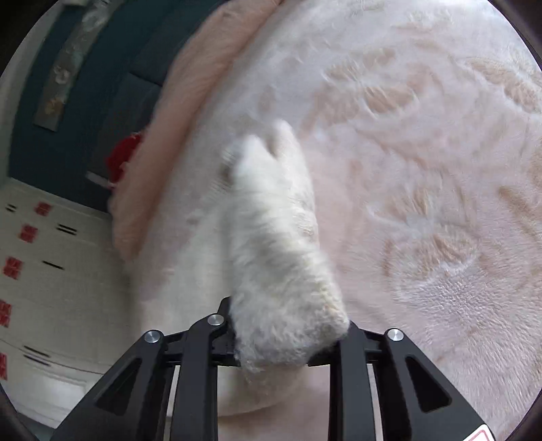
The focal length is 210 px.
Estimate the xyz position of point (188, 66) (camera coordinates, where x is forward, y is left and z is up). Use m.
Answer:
(0.729, 0.408, 0.782)

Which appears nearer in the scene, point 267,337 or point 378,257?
point 267,337

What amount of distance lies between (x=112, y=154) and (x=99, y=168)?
21.76 inches

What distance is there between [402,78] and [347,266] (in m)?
0.186

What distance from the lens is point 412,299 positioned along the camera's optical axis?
0.327 ft

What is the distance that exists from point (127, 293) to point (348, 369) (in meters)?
1.788

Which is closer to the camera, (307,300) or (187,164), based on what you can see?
(307,300)

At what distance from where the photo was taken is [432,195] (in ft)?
0.358

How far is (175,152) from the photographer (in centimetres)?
72.4

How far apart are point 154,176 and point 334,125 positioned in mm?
772

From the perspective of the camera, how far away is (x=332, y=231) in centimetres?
15.5

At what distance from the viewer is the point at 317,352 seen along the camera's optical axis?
7.1 centimetres

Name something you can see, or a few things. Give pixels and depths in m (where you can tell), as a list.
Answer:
- white drawer cabinet (51, 271)
- bedspread (423, 204): 0.113 m

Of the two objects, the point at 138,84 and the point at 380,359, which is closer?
the point at 380,359

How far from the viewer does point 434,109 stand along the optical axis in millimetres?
109

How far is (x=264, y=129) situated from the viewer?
29.1 centimetres

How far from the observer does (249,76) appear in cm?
45.3

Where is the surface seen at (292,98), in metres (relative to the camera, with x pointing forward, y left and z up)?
(0.261, -0.029, 0.187)
